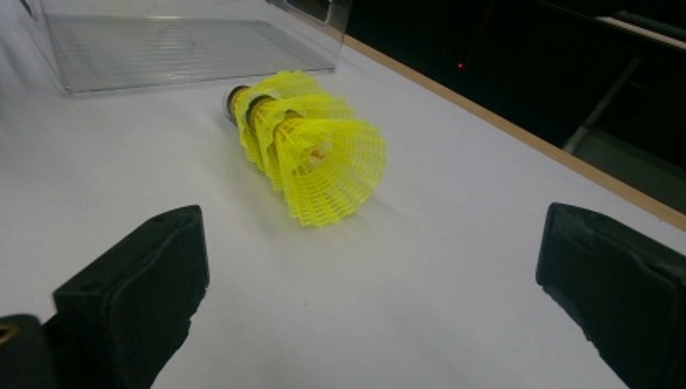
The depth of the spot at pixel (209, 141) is 24.3 cm.
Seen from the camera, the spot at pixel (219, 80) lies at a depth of 31.5 cm.
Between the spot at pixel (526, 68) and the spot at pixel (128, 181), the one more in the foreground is the spot at pixel (128, 181).
